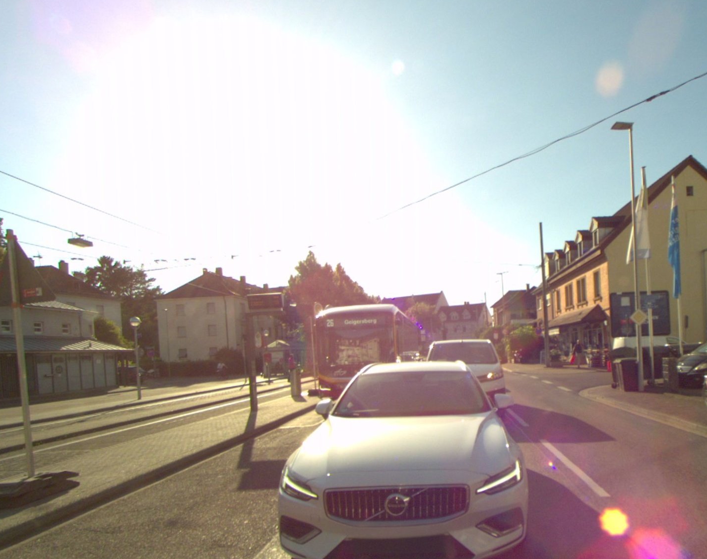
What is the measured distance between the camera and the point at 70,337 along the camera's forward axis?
34562mm

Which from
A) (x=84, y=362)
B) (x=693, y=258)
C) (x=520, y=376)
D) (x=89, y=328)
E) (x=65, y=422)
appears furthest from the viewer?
(x=89, y=328)

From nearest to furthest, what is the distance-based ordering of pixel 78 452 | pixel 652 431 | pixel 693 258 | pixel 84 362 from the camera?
1. pixel 652 431
2. pixel 78 452
3. pixel 693 258
4. pixel 84 362

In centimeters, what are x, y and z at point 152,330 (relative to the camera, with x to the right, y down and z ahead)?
(-2827, 828, 7424)

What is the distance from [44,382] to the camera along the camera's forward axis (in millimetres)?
29609

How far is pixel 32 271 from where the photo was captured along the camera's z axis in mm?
69912

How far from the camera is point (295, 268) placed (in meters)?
61.0

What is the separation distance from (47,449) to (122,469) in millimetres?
4658

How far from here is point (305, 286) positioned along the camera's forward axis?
57.8 metres

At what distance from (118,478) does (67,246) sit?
333 inches

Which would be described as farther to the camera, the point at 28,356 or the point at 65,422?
the point at 28,356

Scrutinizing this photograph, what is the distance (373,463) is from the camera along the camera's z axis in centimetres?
316

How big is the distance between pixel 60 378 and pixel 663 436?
3283 cm

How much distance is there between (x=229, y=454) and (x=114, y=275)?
91850 mm

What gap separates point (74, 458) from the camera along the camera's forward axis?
31.4ft

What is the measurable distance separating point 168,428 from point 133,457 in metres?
4.61

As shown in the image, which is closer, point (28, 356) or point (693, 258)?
point (693, 258)

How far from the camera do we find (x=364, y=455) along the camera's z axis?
10.8ft

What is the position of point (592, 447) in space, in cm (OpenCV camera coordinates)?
(395, 272, 650)

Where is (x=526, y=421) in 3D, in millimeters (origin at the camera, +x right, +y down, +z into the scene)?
(3986, 3205, 9427)

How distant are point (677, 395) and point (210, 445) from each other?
1186cm

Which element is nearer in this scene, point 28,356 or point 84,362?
point 28,356

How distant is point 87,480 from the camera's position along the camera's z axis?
690cm
